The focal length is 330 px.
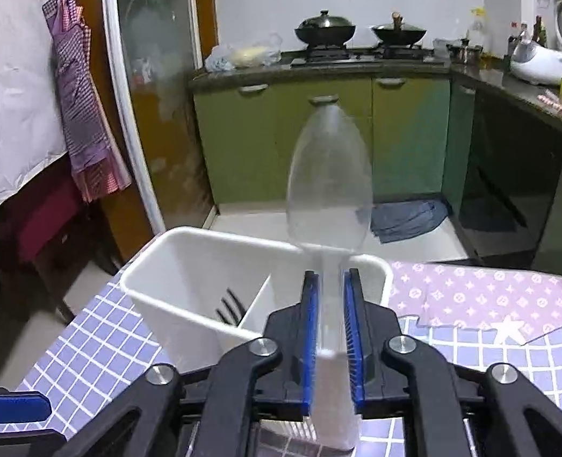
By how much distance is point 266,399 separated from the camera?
70 mm

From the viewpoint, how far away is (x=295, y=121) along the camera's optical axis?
1554 mm

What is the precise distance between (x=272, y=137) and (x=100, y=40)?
0.96 meters

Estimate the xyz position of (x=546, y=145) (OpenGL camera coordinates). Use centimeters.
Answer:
(73.9, 22.4, -68.8)

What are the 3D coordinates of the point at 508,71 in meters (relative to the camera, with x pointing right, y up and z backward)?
(1.069, 0.744, -1.171)

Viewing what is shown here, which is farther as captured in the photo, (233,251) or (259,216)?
(259,216)

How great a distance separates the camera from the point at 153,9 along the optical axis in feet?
3.59

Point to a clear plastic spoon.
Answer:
(329, 181)

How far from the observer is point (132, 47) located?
101.2 cm

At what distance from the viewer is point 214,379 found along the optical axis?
7.2 centimetres

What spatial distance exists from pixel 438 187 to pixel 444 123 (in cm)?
38.9

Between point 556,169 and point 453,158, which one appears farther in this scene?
point 453,158

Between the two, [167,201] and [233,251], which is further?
[167,201]

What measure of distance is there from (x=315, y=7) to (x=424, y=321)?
1.95 meters

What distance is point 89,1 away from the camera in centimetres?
81.4

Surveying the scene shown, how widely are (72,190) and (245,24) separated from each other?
1.38 meters

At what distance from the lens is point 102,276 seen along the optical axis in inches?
62.03

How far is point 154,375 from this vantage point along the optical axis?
0.236 ft
